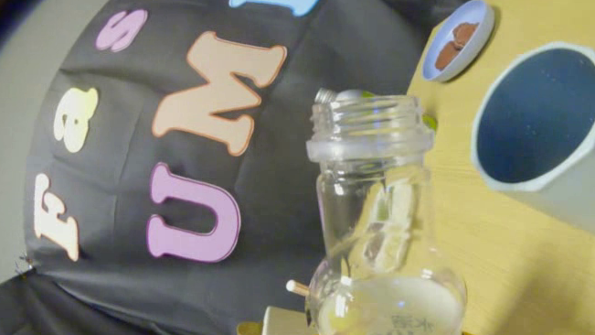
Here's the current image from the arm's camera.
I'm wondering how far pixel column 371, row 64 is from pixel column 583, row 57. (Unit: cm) Around 71.9 centimeters.
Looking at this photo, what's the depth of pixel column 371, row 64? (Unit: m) Around 0.754 meters.
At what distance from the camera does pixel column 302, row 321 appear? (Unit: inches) Around 17.0 inches.
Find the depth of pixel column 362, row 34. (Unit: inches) Around 29.7 inches.
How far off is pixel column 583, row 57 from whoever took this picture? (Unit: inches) Around 3.3 inches.
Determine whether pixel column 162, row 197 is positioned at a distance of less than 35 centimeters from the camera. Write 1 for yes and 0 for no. 0
